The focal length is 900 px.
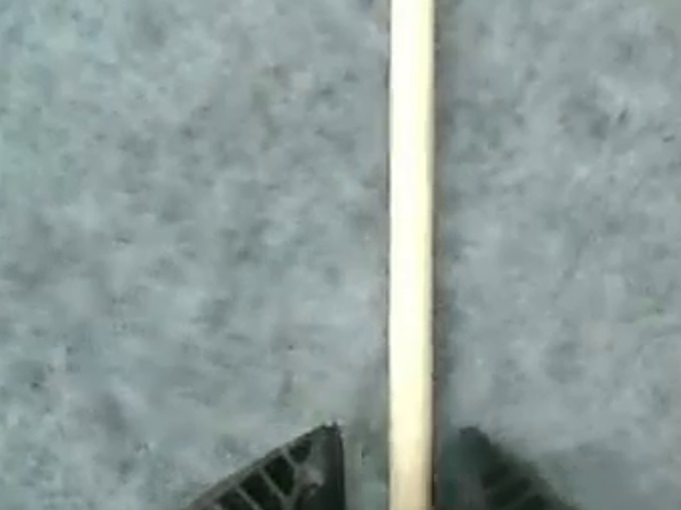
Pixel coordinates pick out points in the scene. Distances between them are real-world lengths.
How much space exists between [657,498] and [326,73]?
72 millimetres

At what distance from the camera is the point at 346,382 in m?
0.12

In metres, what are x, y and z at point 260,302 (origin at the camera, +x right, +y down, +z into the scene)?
(-0.011, 0.006, 0.124)

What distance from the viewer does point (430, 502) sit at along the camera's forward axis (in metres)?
0.12

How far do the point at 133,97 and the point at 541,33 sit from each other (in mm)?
56

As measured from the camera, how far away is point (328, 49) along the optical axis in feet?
0.41

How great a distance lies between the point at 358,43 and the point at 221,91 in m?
0.02

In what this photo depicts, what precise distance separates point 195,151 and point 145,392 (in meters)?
0.03

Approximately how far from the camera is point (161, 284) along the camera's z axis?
0.414ft

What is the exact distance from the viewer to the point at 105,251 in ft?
0.42

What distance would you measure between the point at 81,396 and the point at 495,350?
0.06m

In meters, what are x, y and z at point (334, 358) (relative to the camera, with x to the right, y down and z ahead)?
(-0.001, 0.014, 0.122)

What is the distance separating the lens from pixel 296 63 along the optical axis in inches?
4.99

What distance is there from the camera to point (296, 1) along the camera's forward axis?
12.7cm

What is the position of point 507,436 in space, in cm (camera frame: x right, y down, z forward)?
(2.2, 2.4, 11.9)

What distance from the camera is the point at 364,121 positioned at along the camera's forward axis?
0.12m

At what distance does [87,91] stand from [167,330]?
0.114 feet

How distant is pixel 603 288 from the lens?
119 millimetres
